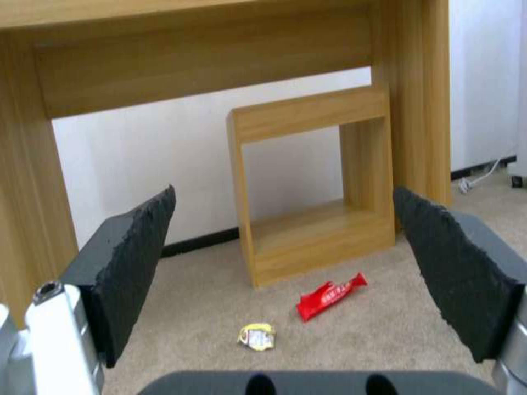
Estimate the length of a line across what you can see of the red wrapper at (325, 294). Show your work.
Physical size ≈ 22.2 cm
Opposite edges: (298, 311), (361, 273)
Size in the image = √((361 − 298)² + (311 − 273)²) = 74 px
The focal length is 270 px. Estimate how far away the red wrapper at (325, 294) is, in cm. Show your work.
Depth = focal length × physical size ÷ size in the image = 270 × 22.2 ÷ 74 = 81.0 cm
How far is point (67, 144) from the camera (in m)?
1.202
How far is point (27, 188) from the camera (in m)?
0.787
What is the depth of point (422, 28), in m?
0.876
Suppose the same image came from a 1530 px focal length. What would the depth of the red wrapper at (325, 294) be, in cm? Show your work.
Depth = focal length × physical size ÷ size in the image = 1530 × 22.2 ÷ 74 = 459.0 cm
